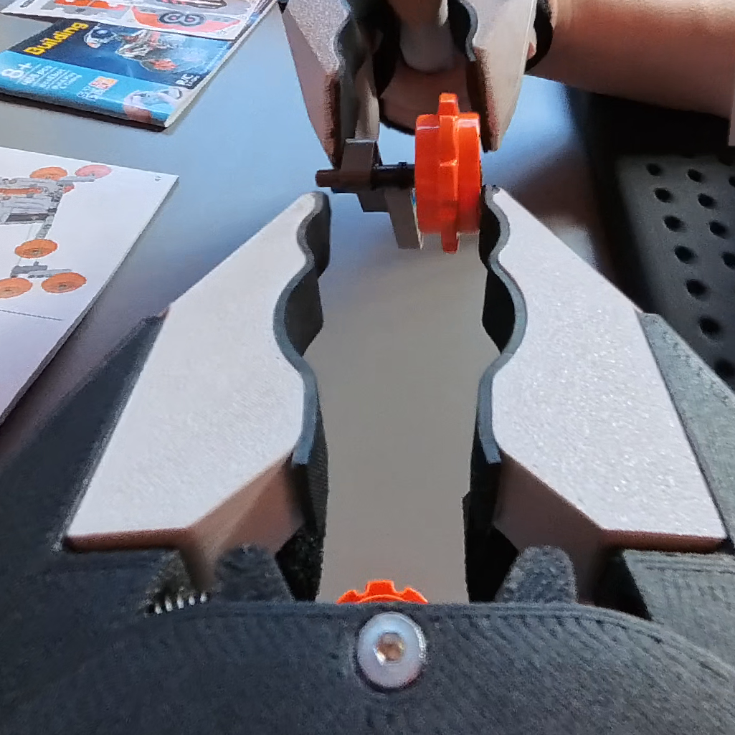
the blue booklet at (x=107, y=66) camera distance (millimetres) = 348
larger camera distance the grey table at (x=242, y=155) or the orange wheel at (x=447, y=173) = grey table
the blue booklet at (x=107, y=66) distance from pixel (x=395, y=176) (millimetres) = 309
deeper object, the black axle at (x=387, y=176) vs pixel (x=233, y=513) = black axle at (x=387, y=176)
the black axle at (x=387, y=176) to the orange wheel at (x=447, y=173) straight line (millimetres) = 20
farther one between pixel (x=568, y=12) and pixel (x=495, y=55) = pixel (x=568, y=12)
